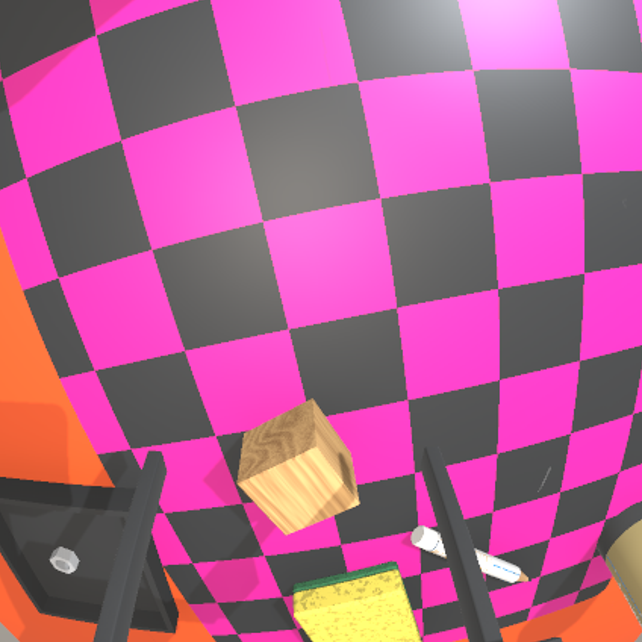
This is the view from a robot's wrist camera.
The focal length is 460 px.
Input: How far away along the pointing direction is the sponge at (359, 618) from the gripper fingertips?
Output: About 18 millimeters.
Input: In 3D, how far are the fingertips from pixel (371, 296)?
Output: About 76 millimeters.
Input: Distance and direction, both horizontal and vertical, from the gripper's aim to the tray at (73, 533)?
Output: Left: 134 millimeters, down: 113 millimeters.
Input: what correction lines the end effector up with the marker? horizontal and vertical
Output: Right: 118 millimeters, down: 132 millimeters.
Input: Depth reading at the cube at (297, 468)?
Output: About 173 millimeters.
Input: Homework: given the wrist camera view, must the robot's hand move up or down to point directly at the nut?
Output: Down.
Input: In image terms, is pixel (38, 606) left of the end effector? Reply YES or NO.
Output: YES.
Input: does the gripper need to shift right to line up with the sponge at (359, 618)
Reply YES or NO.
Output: YES.
